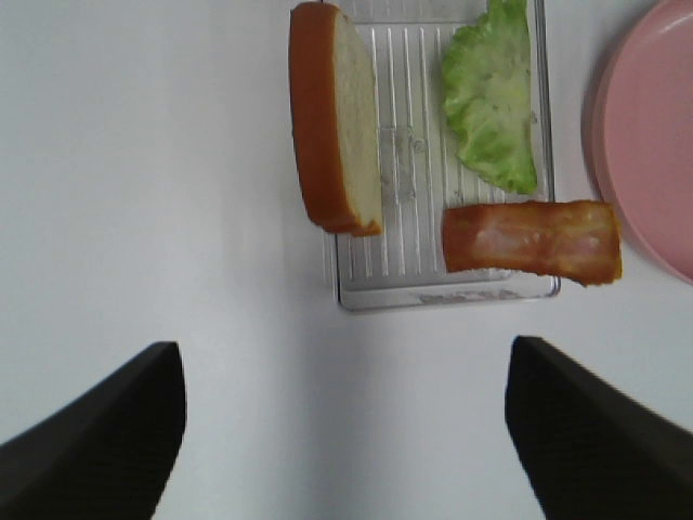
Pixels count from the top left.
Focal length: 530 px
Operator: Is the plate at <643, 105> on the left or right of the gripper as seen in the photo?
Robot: right
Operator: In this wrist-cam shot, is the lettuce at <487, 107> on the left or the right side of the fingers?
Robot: right
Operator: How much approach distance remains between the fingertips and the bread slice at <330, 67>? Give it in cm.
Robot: 12.9 cm
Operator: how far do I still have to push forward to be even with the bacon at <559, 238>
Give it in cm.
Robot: 18.3 cm
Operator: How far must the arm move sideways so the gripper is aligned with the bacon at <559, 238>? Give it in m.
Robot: 0.125 m to the right
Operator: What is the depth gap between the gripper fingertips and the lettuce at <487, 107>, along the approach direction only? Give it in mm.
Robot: 212 mm
